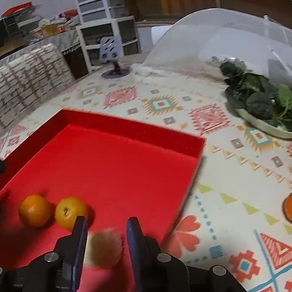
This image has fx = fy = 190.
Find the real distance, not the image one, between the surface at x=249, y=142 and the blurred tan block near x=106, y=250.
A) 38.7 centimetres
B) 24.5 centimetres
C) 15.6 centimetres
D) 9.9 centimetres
B
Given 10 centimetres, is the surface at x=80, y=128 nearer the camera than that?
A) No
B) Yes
A
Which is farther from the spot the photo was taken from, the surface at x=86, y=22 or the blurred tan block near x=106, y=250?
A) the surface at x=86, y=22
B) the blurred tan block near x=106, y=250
A
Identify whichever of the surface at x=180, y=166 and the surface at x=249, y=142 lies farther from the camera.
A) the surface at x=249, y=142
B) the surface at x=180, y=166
A
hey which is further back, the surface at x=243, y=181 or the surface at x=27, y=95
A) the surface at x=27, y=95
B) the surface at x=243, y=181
A
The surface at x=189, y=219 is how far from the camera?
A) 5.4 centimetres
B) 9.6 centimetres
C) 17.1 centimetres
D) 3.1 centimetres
C
